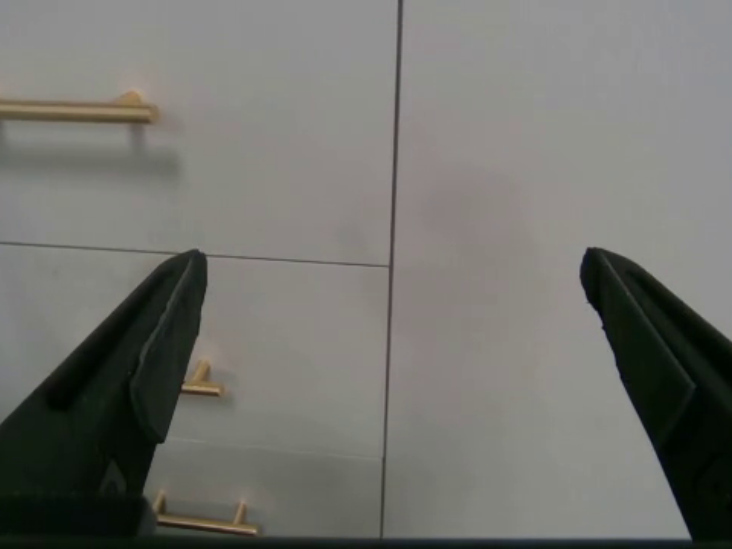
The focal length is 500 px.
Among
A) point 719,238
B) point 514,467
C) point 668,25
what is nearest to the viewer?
point 668,25

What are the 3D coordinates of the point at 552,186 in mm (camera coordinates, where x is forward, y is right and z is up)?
(293, 110, 51)

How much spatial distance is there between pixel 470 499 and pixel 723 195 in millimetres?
387

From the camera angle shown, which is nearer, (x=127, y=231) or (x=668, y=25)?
(x=668, y=25)

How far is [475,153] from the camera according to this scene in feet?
0.931

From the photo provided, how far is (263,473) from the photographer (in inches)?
20.85

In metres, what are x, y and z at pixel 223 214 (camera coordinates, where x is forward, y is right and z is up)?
(0.324, -0.092, 0.039)

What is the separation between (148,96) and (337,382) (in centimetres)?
26.0

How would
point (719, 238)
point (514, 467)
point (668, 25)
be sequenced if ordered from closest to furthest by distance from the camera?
point (668, 25), point (719, 238), point (514, 467)

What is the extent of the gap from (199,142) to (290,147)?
54mm

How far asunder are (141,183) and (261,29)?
0.128 m

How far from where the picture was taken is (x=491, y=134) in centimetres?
27.6

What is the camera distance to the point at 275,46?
0.254 m

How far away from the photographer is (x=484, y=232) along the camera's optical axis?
31.9cm

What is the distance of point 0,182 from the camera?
0.319 metres

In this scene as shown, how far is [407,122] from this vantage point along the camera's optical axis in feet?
0.904

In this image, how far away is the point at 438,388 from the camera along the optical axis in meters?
0.420

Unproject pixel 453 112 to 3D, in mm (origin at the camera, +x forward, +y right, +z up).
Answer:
(270, 48, 88)

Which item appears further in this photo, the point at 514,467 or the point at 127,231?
the point at 514,467

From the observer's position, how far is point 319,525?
599mm

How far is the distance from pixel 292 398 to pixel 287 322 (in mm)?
95

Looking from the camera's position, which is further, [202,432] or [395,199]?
[202,432]

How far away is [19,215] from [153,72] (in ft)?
0.512
